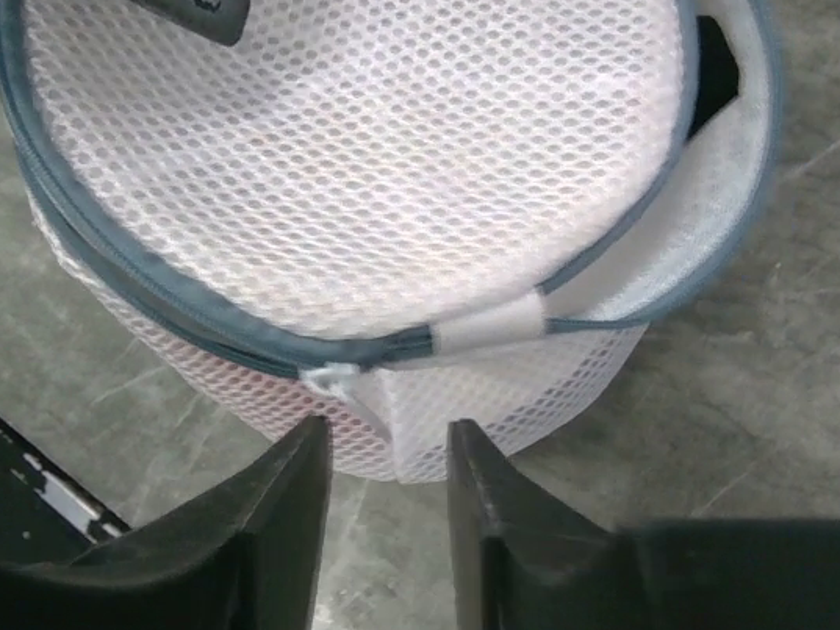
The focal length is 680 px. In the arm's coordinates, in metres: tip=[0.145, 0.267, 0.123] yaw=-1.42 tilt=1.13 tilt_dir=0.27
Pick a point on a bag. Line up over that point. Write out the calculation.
Bag: pixel (366, 147)
Going straight down, the gripper lands at: (408, 439)
Gap right in the picture ≈ 0.000 m
Gap up in the picture ≈ 0.061 m
Picture right, in the arm's axes = (cos(yaw), sin(yaw)) = (cos(-1.42), sin(-1.42)) = (0.150, -0.989)
Picture up, in the arm's axes = (-sin(yaw), cos(yaw)) = (0.989, 0.150)
Move = gap right × picture right + gap up × picture up = 0.000 × (0.150, -0.989) + 0.061 × (0.989, 0.150) = (0.060, 0.009) m
Target = tip + move = (0.145, 0.267) + (0.060, 0.009) = (0.205, 0.276) m
Distance to move = √(0.060² + 0.009²) = 0.061 m
Already lined up (within 0.02 m)? 0.061 ≥ 0.02, so no
